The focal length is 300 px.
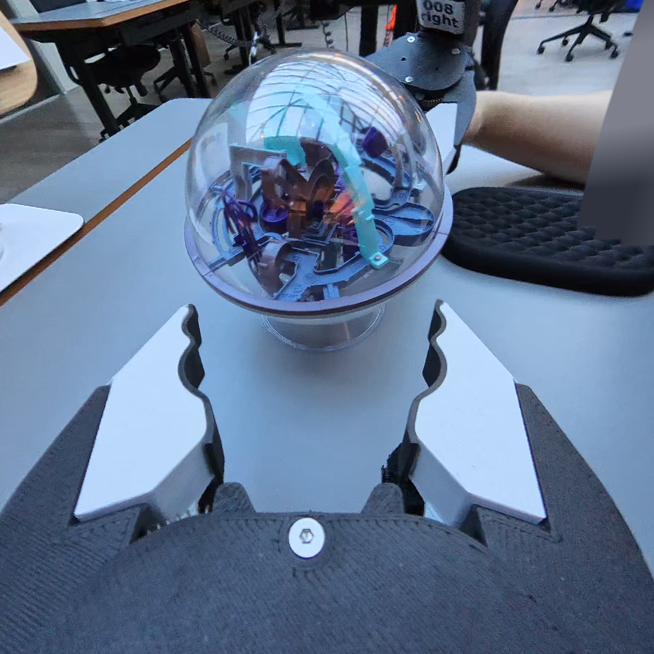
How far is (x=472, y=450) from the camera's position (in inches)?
2.71

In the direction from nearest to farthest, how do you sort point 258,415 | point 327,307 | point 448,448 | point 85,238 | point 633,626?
1. point 633,626
2. point 448,448
3. point 327,307
4. point 258,415
5. point 85,238

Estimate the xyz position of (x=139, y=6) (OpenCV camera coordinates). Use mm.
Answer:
(-1049, -1786, 1664)

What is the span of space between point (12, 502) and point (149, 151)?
0.583m

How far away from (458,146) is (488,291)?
120mm

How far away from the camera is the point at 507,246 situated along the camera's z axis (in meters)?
0.276

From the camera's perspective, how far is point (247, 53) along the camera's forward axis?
3.375 metres

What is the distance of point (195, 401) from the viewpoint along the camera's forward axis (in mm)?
79

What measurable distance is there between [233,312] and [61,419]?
14.6cm

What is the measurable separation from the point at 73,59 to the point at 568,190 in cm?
261.0

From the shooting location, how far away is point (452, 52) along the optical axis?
0.254 m

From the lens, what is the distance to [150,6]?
5.564ft

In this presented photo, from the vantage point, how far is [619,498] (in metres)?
0.175

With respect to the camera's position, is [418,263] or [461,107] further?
[461,107]

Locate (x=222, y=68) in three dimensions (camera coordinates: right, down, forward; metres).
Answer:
(-1.283, -3.150, 3.672)

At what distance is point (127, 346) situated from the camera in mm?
252

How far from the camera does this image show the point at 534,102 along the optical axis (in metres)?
0.318

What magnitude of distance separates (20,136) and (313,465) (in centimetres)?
418.8

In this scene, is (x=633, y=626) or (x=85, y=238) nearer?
(x=633, y=626)

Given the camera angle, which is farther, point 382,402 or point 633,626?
point 382,402

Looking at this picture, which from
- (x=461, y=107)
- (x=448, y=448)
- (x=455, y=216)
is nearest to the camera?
(x=448, y=448)

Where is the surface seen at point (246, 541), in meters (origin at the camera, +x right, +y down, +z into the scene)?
(-0.013, 0.035, 0.049)

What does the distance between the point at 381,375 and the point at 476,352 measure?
5.17 inches
